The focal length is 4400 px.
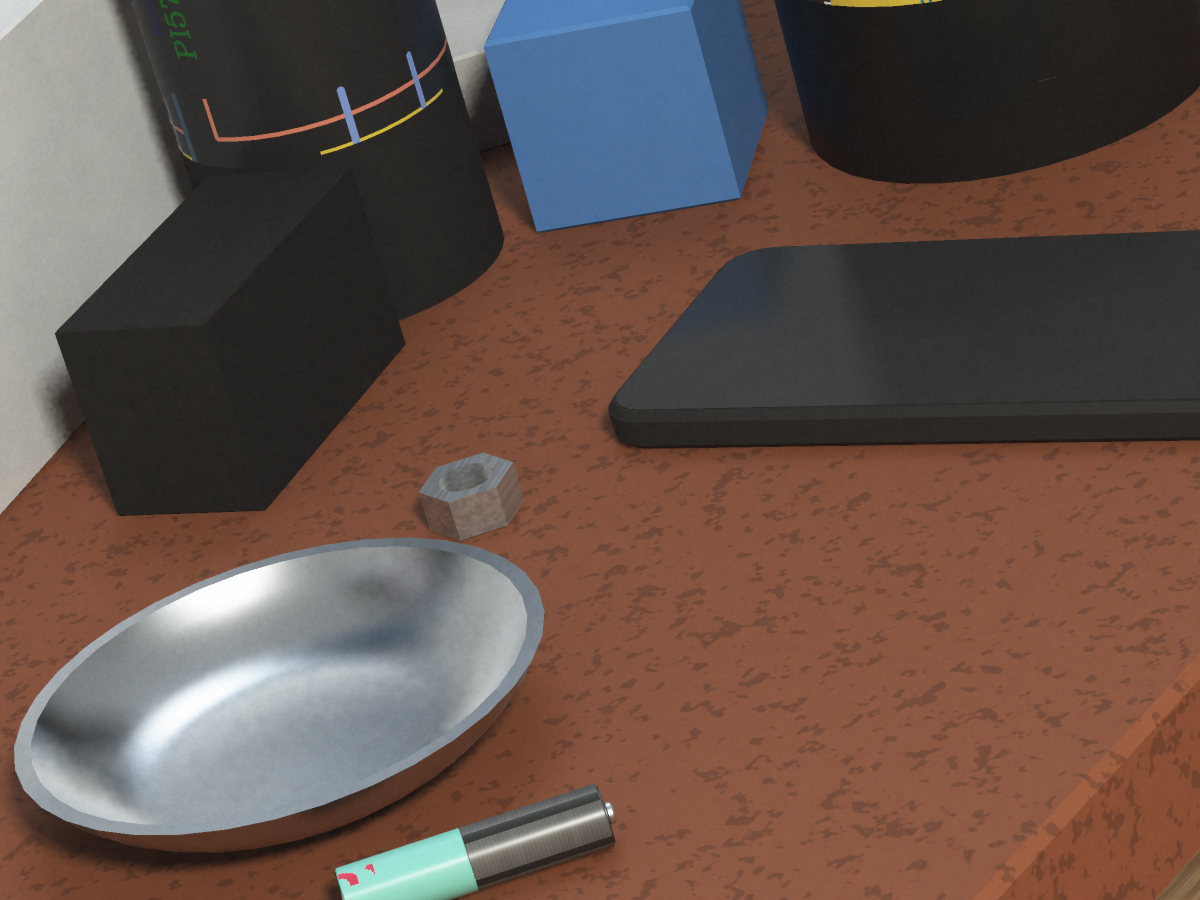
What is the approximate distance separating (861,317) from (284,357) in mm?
113

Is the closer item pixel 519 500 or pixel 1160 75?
pixel 519 500

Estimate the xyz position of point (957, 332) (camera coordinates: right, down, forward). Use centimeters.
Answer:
(6.6, -2.2, 81.8)

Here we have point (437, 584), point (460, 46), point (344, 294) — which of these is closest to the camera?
point (437, 584)

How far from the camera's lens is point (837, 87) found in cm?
90.5

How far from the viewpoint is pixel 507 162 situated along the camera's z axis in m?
0.971

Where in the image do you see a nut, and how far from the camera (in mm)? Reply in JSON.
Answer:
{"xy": [471, 496], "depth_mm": 809}

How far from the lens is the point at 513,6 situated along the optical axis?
3.037 feet

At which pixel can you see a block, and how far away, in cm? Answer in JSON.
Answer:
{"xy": [626, 105], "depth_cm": 91.2}

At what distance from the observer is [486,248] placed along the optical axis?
921 millimetres

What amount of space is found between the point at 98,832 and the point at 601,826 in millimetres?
85

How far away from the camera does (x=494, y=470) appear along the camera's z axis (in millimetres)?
815

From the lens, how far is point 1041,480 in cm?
77.5

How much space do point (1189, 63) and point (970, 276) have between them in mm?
97

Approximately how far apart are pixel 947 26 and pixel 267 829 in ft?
0.852

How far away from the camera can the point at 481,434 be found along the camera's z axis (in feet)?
2.792

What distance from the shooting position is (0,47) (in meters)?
0.882

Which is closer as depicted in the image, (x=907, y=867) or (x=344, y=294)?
(x=907, y=867)

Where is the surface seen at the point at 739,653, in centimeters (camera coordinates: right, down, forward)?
(2.4, 3.5, 74.8)
